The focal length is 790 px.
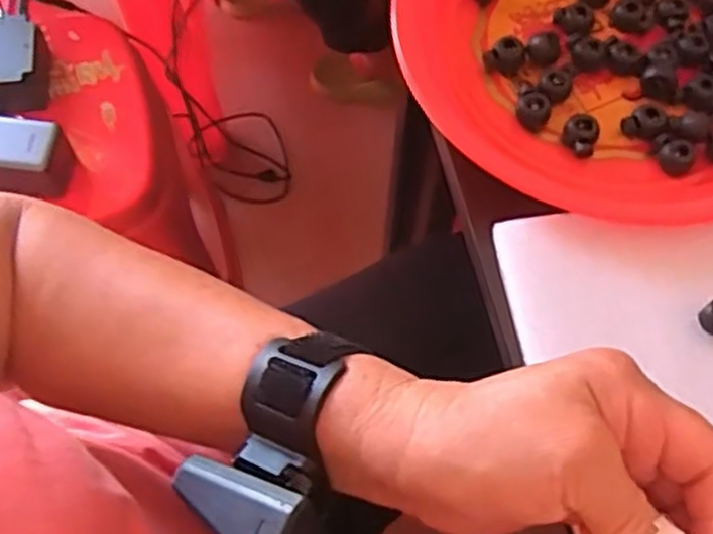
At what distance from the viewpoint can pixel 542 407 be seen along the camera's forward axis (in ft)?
0.870

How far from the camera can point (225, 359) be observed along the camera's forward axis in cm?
32.3

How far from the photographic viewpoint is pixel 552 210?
37.8 centimetres

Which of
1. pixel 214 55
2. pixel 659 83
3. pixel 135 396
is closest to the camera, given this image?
pixel 135 396

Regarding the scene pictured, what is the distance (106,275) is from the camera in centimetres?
35.2

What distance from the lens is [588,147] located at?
1.312 feet

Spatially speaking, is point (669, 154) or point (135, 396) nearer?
point (135, 396)

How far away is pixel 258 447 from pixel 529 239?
0.532 feet

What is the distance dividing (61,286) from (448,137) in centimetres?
19.3

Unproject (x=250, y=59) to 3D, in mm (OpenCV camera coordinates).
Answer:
(-169, -332, 1293)

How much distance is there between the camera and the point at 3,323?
35.3 centimetres

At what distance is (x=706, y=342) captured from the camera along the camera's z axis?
356 millimetres

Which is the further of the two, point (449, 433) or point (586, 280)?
point (586, 280)

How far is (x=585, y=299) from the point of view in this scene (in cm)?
37.1

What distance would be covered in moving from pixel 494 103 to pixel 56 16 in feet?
1.985

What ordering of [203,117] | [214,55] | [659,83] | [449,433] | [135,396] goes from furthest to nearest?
[214,55] → [203,117] → [659,83] → [135,396] → [449,433]

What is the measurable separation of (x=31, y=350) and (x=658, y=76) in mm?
335

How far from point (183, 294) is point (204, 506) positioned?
0.302 ft

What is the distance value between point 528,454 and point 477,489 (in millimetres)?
22

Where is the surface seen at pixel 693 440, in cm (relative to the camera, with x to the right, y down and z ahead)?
(11.6, 6.0, 26.9)

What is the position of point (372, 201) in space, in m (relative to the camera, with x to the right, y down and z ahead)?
(0.026, -0.102, 1.247)

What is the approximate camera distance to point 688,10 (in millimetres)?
436
